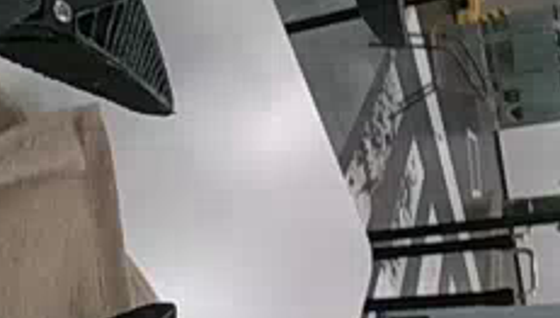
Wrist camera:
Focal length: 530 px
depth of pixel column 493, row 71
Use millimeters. 5884 mm
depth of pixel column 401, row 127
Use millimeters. 4185 mm
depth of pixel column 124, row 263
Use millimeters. 311 mm
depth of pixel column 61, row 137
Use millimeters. 294 mm
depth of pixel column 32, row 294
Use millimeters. 269 mm
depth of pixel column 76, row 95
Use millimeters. 327 mm
